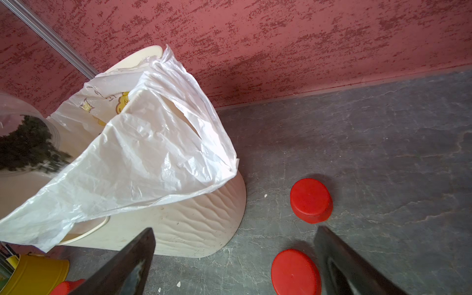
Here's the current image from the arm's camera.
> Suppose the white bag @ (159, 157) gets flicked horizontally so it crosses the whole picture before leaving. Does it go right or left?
right
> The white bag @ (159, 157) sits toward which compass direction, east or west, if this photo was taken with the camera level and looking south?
east
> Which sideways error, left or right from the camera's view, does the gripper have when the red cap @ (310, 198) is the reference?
left
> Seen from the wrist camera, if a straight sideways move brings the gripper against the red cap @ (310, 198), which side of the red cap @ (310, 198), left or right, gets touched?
left
